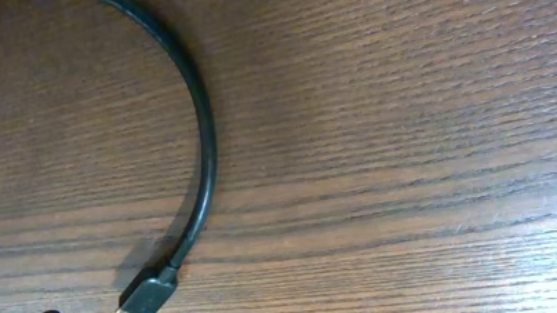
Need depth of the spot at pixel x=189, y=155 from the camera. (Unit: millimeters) roughly 163 millimeters
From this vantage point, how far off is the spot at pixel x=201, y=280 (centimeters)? roughly 17.4 centimeters
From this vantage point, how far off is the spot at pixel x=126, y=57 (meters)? roughly 0.159 meters
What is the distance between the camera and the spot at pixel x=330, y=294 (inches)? roughly 6.5 inches
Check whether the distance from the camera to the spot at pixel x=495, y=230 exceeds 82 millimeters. yep
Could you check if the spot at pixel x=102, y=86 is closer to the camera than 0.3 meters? yep
